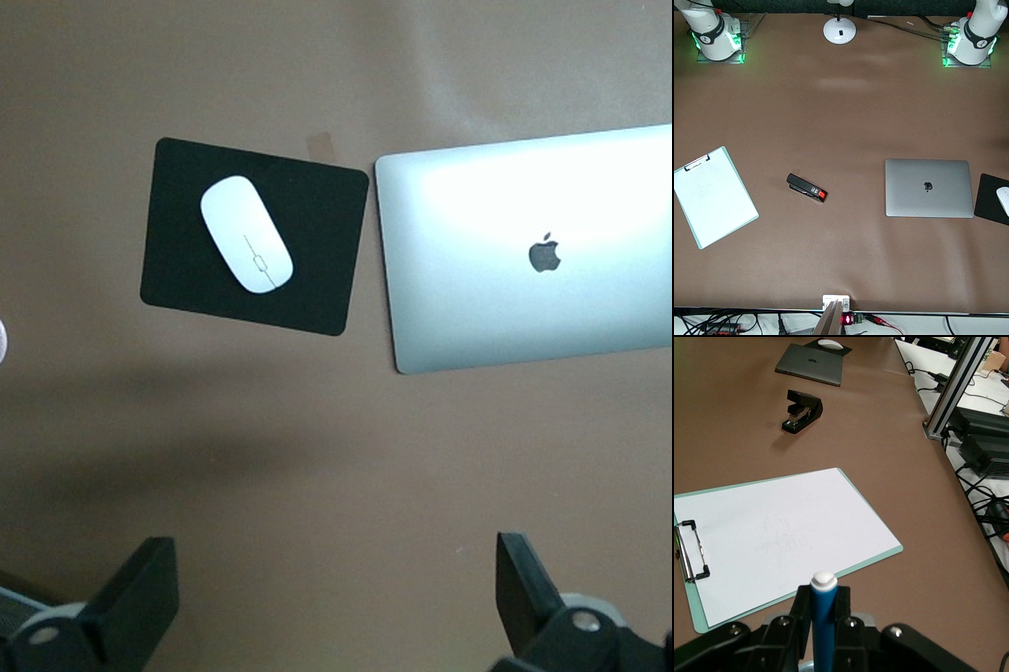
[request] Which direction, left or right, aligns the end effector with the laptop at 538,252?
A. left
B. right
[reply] B
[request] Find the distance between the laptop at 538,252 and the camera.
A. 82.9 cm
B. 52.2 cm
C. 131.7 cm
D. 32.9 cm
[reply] B
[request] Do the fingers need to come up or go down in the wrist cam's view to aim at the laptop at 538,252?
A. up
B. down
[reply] A
